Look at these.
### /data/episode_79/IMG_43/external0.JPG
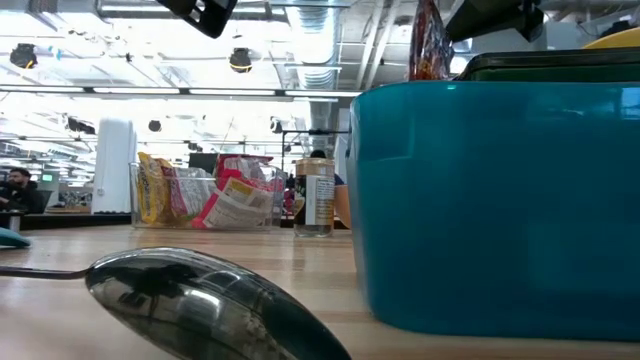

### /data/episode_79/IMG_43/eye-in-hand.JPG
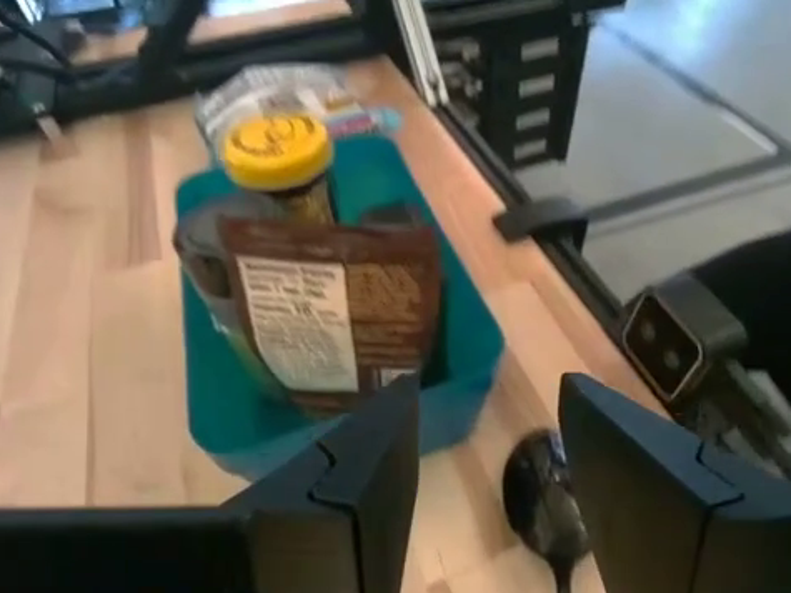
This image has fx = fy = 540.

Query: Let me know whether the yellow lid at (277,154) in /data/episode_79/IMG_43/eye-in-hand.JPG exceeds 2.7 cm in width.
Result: Yes
